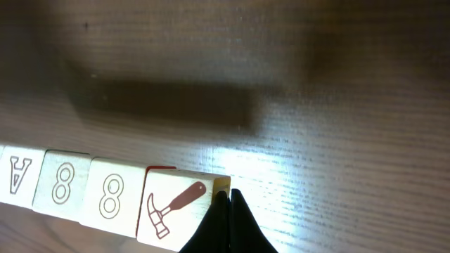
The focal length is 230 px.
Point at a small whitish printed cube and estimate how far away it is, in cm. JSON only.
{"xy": [114, 187], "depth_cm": 10.8}
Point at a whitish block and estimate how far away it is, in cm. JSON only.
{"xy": [66, 165], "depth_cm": 12.0}
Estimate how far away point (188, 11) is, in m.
0.135
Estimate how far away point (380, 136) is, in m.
0.122
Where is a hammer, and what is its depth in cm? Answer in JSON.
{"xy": [195, 190], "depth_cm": 9.7}
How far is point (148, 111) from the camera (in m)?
0.163
